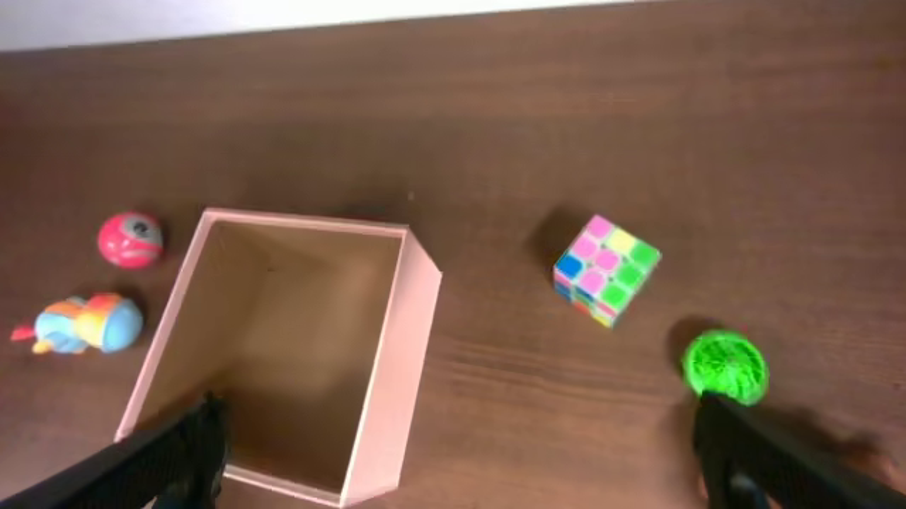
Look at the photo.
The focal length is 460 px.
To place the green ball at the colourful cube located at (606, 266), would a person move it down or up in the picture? Up.
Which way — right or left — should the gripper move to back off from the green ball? Left.
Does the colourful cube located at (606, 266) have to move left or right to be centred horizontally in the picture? Left.
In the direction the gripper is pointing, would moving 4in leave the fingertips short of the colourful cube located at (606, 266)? Yes.
